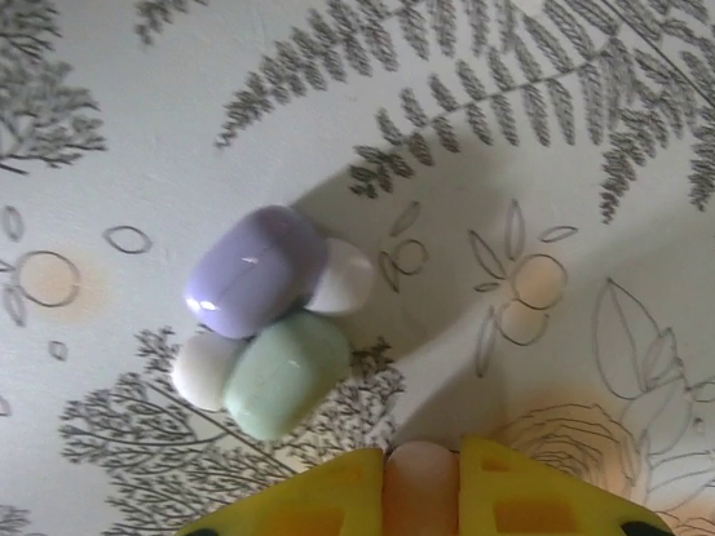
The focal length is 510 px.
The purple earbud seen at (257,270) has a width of 0.014 m.
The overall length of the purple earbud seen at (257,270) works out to 0.021 m.
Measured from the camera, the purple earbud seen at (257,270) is 0.070 m away.
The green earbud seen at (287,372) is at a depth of 0.075 m.
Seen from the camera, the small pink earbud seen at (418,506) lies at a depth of 0.085 m.
